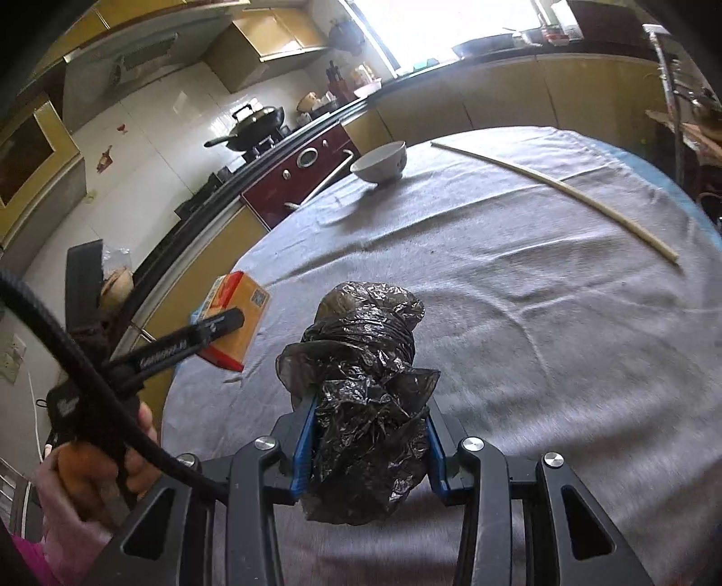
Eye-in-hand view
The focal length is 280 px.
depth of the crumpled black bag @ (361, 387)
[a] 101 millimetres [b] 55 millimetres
a
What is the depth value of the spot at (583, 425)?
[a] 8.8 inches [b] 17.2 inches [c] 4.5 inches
c
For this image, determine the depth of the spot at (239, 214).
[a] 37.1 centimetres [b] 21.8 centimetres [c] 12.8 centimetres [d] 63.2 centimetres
d
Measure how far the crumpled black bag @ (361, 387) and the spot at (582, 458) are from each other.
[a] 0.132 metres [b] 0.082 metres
a
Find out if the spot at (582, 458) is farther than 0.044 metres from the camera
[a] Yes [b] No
a
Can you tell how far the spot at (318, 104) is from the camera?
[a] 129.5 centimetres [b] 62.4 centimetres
a
